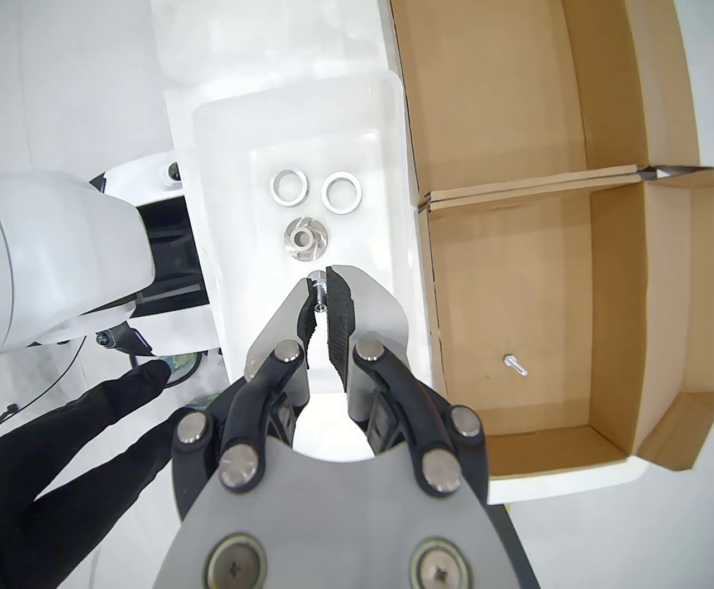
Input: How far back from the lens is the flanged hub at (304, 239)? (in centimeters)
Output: ~33.7 centimetres
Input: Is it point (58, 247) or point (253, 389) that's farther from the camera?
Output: point (58, 247)
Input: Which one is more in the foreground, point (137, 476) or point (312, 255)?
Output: point (312, 255)
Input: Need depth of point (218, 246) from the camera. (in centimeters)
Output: ~29.2 centimetres
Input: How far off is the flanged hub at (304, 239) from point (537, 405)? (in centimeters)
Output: ~37.6 centimetres
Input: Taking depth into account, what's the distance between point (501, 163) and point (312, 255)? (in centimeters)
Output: ~25.1 centimetres
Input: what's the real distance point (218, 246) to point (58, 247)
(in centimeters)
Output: ~19.3 centimetres
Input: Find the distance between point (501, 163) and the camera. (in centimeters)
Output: ~30.3 centimetres
